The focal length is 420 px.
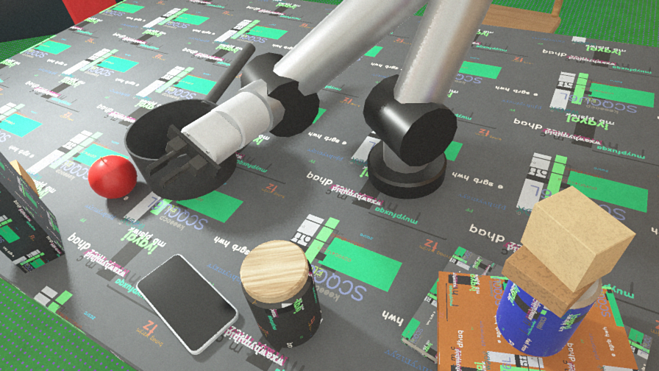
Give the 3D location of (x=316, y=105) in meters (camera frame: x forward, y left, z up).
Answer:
(0.671, 0.021, 0.128)

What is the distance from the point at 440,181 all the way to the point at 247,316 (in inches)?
14.09

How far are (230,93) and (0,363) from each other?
3.892ft

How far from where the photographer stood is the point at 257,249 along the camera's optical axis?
1.574 ft

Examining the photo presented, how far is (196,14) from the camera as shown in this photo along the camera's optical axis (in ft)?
4.257

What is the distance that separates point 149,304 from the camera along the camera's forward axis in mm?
574

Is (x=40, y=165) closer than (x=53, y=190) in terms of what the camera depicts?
No

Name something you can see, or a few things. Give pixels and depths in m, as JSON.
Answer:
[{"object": "phone", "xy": [187, 303], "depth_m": 0.568}, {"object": "box", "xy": [575, 238], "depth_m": 0.326}, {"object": "jar", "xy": [282, 293], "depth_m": 0.437}]

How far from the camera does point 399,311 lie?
54.0 cm

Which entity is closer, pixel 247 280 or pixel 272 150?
pixel 247 280

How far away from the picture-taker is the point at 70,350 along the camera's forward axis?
1.340 metres

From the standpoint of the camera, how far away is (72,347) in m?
1.345

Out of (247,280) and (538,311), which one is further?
(247,280)

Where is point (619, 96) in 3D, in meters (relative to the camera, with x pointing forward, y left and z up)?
(0.814, -0.563, 0.173)

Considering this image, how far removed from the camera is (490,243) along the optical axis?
0.601 meters

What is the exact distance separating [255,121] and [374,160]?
0.210 meters

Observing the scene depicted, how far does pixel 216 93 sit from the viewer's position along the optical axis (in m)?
0.777

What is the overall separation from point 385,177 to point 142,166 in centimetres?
39.2
